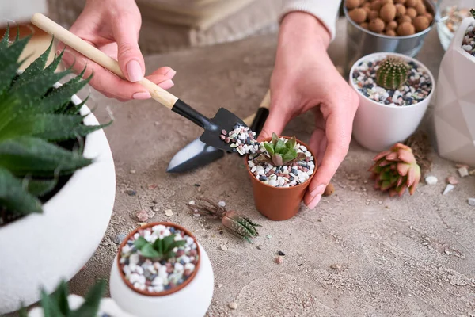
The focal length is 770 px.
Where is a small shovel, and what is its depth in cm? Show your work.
Position in the image: (153, 89)
Opposite edges: (33, 17), (231, 148)
Apparent size = sqrt((231 - 33)^2 + (148 - 17)^2) = 237 px
Actual size ≈ 19.8 cm
Depth = focal length * actual size / apparent size = 770 * 19.8 / 237 = 64.3 cm
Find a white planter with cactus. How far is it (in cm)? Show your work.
Position in the image: (389, 98)
Opposite edges: (374, 150), (402, 55)
Apparent size = sqrt((402 - 374)^2 + (150 - 55)^2) = 99 px
Actual size ≈ 9.1 cm
Depth = focal length * actual size / apparent size = 770 * 9.1 / 99 = 70.8 cm
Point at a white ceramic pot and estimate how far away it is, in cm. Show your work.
Position in the image: (386, 116)
Opposite edges: (370, 150), (412, 59)
Apparent size = sqrt((412 - 370)^2 + (150 - 59)^2) = 100 px
Actual size ≈ 9.1 cm
Depth = focal length * actual size / apparent size = 770 * 9.1 / 100 = 70.1 cm
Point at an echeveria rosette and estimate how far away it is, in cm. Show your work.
Position in the image: (396, 170)
Opposite edges: (393, 196), (399, 143)
Apparent size = sqrt((399 - 393)^2 + (196 - 143)^2) = 53 px
Actual size ≈ 4.5 cm
Depth = focal length * actual size / apparent size = 770 * 4.5 / 53 = 65.4 cm
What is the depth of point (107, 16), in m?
0.688
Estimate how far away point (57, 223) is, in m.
0.511
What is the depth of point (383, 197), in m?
0.678
